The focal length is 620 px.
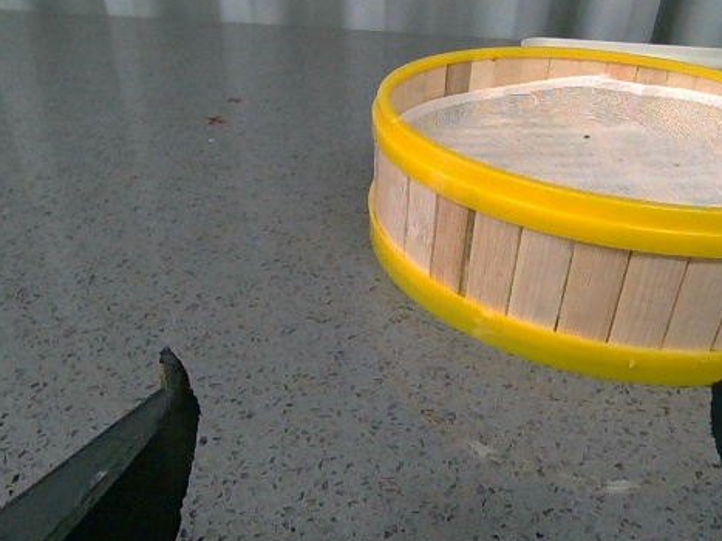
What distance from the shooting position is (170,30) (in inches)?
28.01

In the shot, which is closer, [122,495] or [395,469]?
[122,495]

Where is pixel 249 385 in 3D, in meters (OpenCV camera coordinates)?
(-0.037, 0.039, 0.209)

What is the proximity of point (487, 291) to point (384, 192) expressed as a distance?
0.066 metres

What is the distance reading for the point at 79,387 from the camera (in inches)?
8.15

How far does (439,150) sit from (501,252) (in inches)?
1.65

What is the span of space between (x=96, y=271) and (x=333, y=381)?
12.3cm

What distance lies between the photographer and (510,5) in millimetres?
693

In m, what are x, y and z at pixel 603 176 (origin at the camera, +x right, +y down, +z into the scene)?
(0.118, -0.046, 0.294)

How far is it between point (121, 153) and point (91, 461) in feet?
1.101

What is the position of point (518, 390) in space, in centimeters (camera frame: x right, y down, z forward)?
(5.4, 4.1, 20.8)

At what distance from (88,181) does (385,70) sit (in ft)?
1.081

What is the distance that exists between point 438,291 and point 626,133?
0.611 feet

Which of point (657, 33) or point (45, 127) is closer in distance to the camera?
point (45, 127)

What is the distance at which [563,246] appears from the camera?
0.640 feet

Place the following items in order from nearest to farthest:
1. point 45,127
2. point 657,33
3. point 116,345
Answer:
point 116,345
point 45,127
point 657,33

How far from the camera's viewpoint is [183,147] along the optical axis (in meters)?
0.393

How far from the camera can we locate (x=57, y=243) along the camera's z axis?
287 millimetres

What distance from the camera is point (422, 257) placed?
23.8 centimetres

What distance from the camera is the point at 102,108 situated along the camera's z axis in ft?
1.489

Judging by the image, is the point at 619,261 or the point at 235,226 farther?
the point at 235,226

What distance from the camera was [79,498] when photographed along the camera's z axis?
0.072 m

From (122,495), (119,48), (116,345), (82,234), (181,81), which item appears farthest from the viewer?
(119,48)
